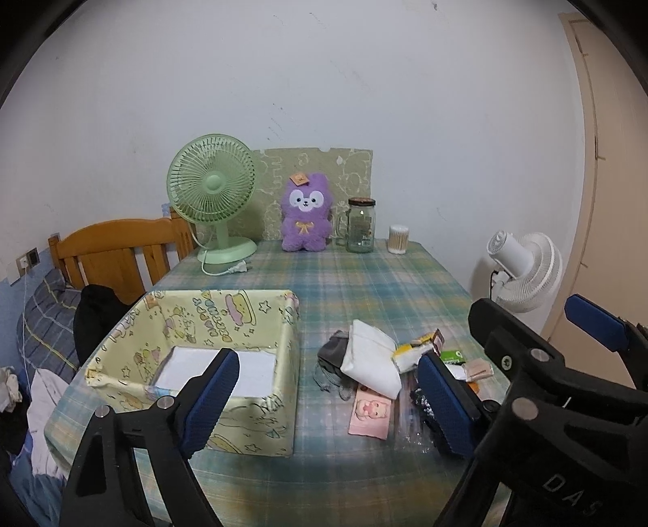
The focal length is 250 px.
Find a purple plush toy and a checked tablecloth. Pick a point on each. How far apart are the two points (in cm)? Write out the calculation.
Purple plush toy: at (304, 213), depth ≈ 62.9 cm
Checked tablecloth: at (364, 292), depth ≈ 47.4 cm
Difference in the image plane ≈ 23.7 cm
Depth difference = 62.9 − 47.4 = 15.5 cm
Straight-line distance = √(difference in the image plane² + depth difference²) = √(23.7² + 15.5²) = 28.3 cm
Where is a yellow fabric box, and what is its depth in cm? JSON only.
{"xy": [259, 365], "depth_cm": 28.7}
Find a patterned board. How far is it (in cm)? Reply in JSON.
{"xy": [352, 170], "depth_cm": 67.2}
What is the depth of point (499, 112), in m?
0.558
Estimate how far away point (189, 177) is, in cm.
45.3
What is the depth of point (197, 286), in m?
0.486
